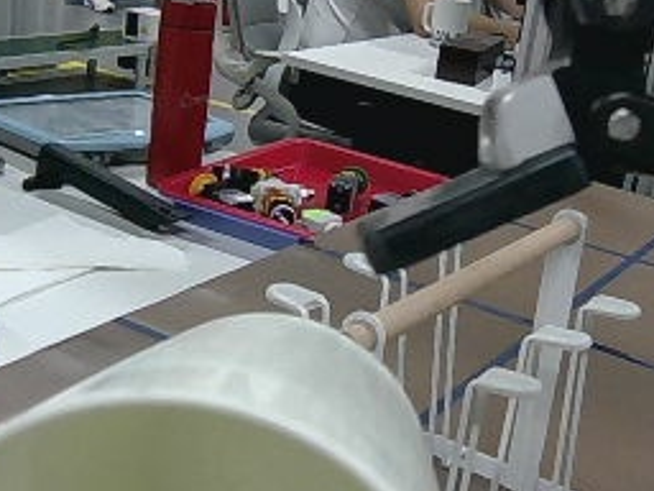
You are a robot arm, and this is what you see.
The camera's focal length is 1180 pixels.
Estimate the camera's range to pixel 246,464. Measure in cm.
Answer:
21.4 centimeters
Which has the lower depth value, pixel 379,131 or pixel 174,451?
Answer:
pixel 174,451
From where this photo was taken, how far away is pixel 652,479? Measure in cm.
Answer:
74.2 centimeters
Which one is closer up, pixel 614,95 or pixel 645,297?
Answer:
pixel 614,95
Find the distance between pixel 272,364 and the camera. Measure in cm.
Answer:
18.7 centimeters
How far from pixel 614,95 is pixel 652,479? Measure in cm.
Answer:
61.1 centimeters
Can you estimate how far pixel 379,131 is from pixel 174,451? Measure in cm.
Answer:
196.4 centimeters
